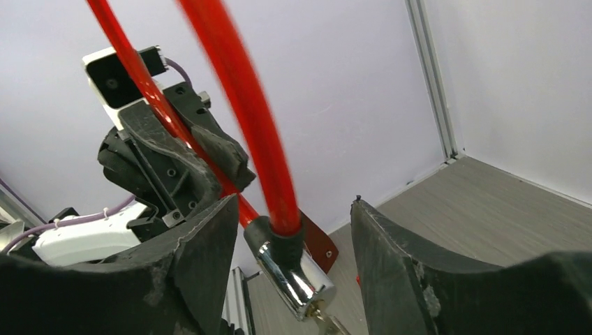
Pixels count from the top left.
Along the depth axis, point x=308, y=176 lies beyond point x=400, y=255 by 76 centimetres.
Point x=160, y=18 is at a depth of 62 centimetres.
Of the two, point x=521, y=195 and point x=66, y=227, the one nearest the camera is point x=66, y=227.
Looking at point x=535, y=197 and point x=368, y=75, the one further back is point x=368, y=75.
